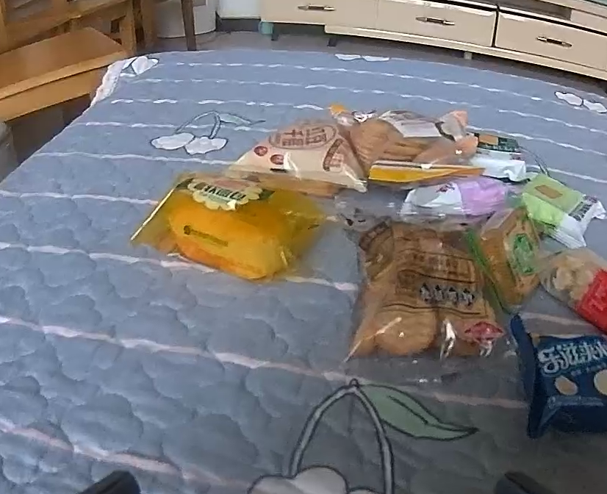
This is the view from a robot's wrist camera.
Input: Estimate how far from the lens the spot at (318, 190) is. Report lengths in cm. Answer in JSON.
Output: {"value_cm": 35.9}
Input: Estimate how far from the lens the spot at (574, 148) is. Report lengths in cm. Answer in JSON.
Output: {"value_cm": 47.1}
Input: Estimate how far from the lens the spot at (560, 45) is. Report lengths in cm. Answer in JSON.
Output: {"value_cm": 227.5}
Input: Estimate how far from the lens the spot at (464, 400) is. Report lengths in cm. Answer in JSON.
Output: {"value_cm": 22.2}
Input: Estimate how far from the lens the spot at (183, 382) is. Report lengths in cm. Answer in JSON.
Output: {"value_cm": 23.3}
Input: Estimate how far from the lens the spot at (453, 60) is. Report lengths in cm. Answer in JSON.
Output: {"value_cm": 250.0}
Input: What is the distance between the camera and the spot at (400, 79)? Report lengths in cm. Answer in JSON.
Output: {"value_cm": 59.6}
